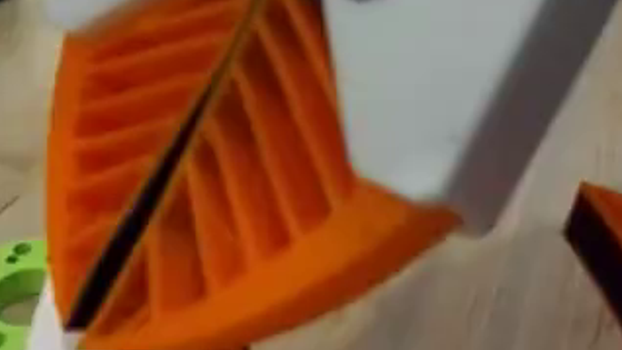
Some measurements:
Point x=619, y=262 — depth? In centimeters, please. 14.6
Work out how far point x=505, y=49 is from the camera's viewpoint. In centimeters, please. 10.2
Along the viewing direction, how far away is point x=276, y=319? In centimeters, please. 12.2
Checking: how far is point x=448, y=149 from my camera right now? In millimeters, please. 103
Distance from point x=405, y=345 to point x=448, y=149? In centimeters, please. 28.4
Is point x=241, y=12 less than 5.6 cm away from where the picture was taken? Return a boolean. false
